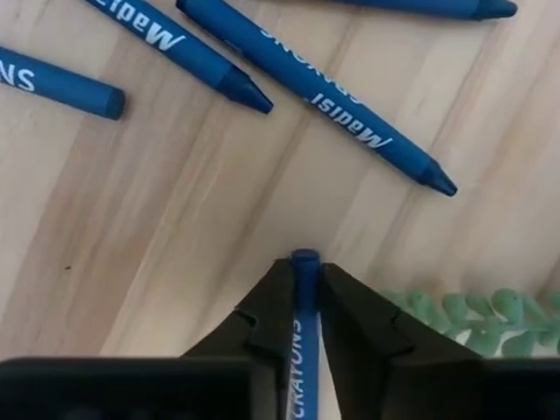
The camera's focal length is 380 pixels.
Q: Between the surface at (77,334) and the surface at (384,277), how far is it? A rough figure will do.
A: roughly 3 inches
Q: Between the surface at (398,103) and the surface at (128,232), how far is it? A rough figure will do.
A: roughly 3 inches
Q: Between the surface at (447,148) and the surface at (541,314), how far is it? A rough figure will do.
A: roughly 2 inches
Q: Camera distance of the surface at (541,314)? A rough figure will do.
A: roughly 4 inches
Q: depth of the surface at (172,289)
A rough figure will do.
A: roughly 4 inches
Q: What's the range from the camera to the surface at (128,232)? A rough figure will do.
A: roughly 4 inches
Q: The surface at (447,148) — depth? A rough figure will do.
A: roughly 4 inches
